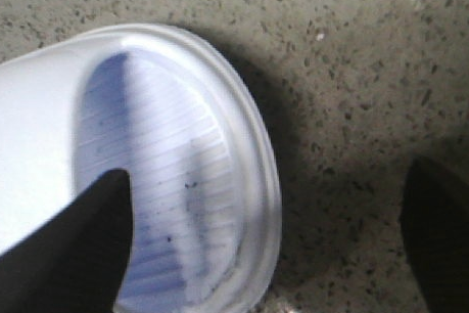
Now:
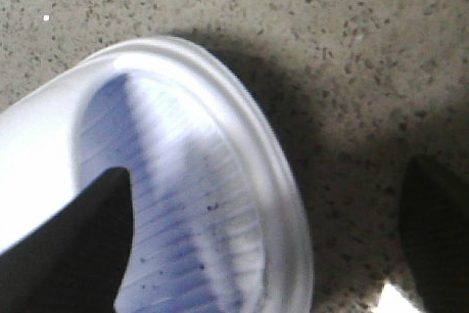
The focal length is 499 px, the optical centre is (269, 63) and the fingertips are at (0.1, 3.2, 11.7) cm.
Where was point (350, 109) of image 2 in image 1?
[305, 98]
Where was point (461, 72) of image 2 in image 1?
[403, 73]
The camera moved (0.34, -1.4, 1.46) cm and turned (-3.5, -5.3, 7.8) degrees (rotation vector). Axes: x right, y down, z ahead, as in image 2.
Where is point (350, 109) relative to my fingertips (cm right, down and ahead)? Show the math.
Same point in image 1: (305, 98)
Lens distortion: small
Corrected for the turn = (305, 98) rotated by (3.5, 5.3, -7.8) degrees = (354, 59)
Shift in y = 59 - 109 = -50 px
Pixels from centre = 59 - 63 = -4 px
Depth = (focal length * move down - pixels from centre * move ahead) / shift = (499 * (-1.4) - (-4) * 1.46) / (-50) = (-698.6 - (-5.84)) / (-50) = -692.76 / (-50) = 13.9 cm
Right of the camera = (x - centre x) * depth / focal length = (350 - 269) * 13.9 / 499 = 2.3 cm
Down from the camera = (y - centre y) * depth / focal length = (109 - 63) * 13.9 / 499 = 1.3 cm
From the fingertips = (right, down, depth) - fingertips = (2.3, 1.3, 13.9) - (0.1, 3.2, 11.7) = (2.2, -1.9, 2.2) cm
Between the fingers? no
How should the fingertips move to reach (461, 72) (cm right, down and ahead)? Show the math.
Same point in image 1: (403, 73)
Lens distortion: small
Corrected for the turn = (403, 73) rotated by (3.5, 5.3, -7.8) degrees = (452, 20)
Shift in y = 20 - 72 = -52 px
Pixels from centre = 20 - 63 = -43 px
Depth = (focal length * move down - pixels from centre * move ahead) / shift = (499 * (-1.4) - (-43) * 1.46) / (-52) = (-698.6 - (-62.78)) / (-52) = -635.82 / (-52) = 12.2 cm
Right of the camera = (x - centre x) * depth / focal length = (461 - 269) * 12.2 / 499 = 4.7 cm
Down from the camera = (y - centre y) * depth / focal length = (72 - 63) * 12.2 / 499 = 0.2 cm
From the fingertips = (right, down, depth) - fingertips = (4.7, 0.2, 12.2) - (0.1, 3.2, 11.7) = (4.6, -3.0, 0.5) cm
Between the fingers? no
